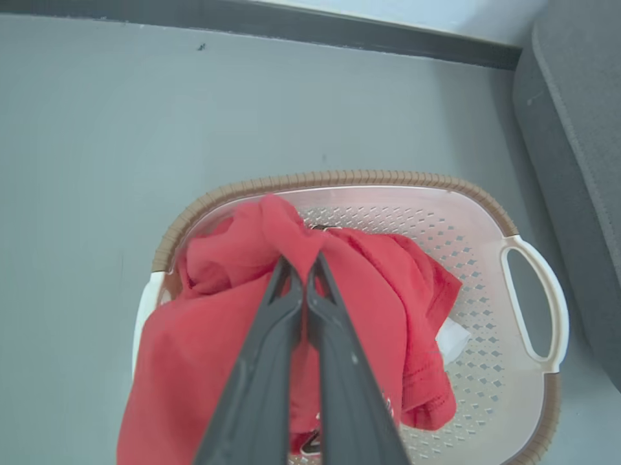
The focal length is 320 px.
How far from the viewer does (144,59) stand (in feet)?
1.25

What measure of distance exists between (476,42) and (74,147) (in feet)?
1.92

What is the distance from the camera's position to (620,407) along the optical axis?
1.464 feet

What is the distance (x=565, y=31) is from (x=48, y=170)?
630 millimetres

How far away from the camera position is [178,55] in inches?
15.59

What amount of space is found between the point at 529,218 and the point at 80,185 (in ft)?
1.99

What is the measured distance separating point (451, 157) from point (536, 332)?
282mm

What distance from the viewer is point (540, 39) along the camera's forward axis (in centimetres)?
42.2

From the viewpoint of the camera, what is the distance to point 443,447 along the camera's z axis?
0.797 ft

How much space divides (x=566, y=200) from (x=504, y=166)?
115mm

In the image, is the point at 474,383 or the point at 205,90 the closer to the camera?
the point at 474,383

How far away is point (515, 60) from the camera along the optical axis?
538 mm

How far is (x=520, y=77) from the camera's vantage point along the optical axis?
0.47 meters

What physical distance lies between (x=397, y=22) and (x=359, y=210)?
1.102 feet

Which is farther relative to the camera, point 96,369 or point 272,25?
point 272,25

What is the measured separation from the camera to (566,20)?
0.39m

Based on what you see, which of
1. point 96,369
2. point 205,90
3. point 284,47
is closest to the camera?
point 96,369

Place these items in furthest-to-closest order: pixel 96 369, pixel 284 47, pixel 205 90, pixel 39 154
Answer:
pixel 284 47, pixel 205 90, pixel 39 154, pixel 96 369

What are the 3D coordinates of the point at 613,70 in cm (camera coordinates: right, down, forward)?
(33.9, -18.3, 34.4)

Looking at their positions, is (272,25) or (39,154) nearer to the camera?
(39,154)

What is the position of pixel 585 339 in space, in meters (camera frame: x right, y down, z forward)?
(0.418, 0.162, 0.459)

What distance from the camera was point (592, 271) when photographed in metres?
0.38

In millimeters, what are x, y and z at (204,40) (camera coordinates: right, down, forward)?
(-140, -256, 414)
